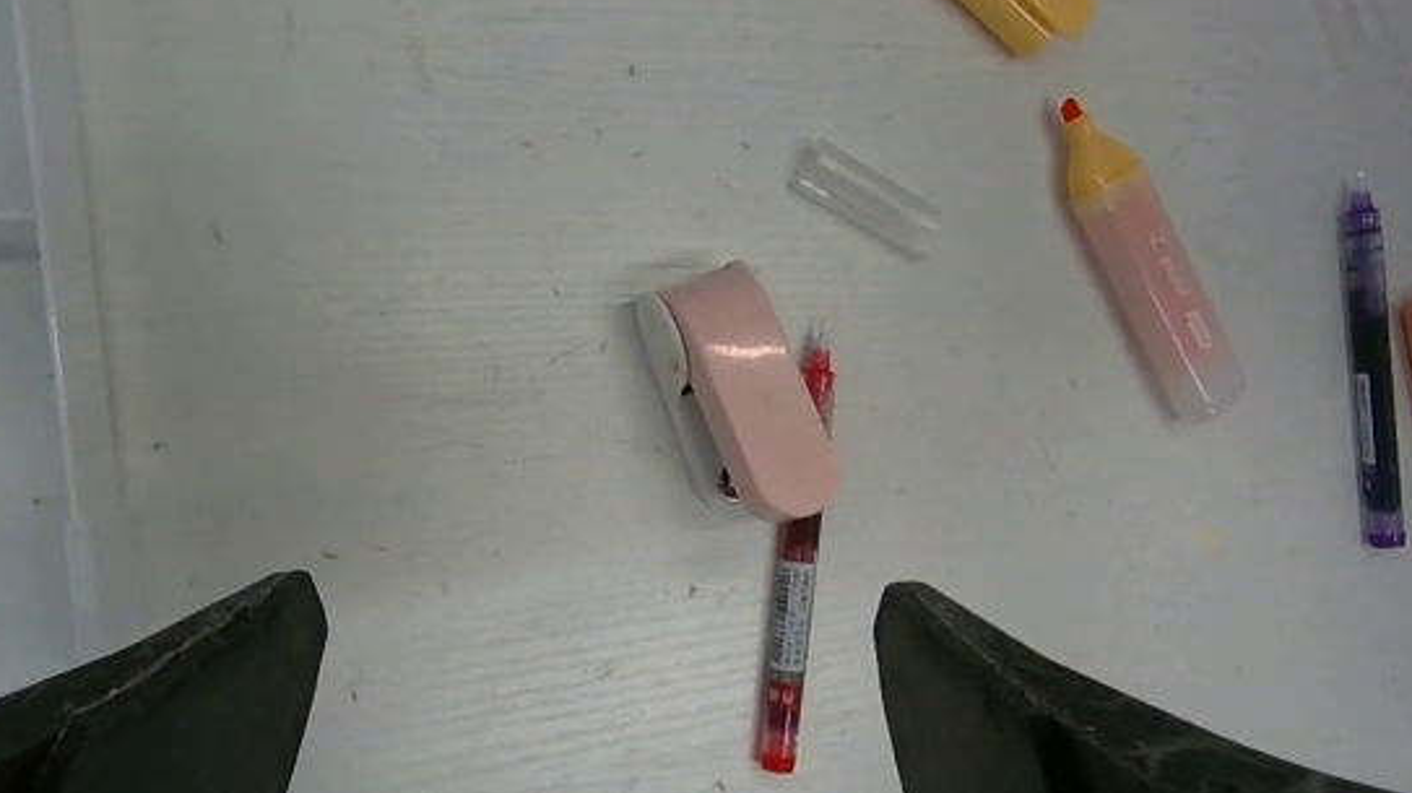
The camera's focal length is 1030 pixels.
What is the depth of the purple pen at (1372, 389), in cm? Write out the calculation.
True span ≈ 11.9 cm
Endpoints: (1356, 180), (1384, 546)
Apparent span = √((1384 - 1356)² + (546 - 180)²) = 367 px
Depth = focal length × true span / apparent span = 1030 × 11.9 / 367 = 33.4 cm
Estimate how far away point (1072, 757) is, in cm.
8.5
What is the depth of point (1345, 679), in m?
0.336
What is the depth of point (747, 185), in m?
0.274
